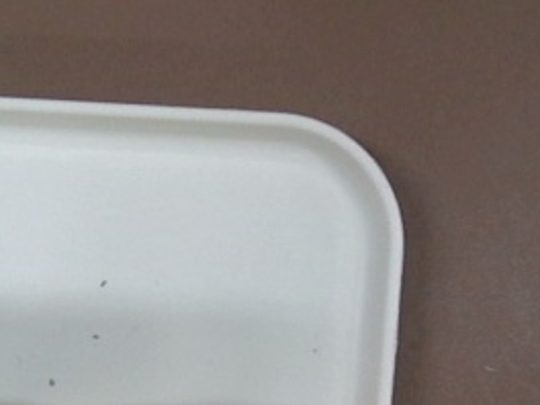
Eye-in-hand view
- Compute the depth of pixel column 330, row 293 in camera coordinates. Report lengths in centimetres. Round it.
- I'd estimate 21 cm.
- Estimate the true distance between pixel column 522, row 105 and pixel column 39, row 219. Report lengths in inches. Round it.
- Best guess: 5 in.
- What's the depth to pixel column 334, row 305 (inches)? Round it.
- I'd estimate 8 in.
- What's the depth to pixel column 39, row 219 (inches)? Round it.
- That's 9 in.
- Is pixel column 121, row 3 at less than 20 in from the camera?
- yep
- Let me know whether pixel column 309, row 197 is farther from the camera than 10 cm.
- yep
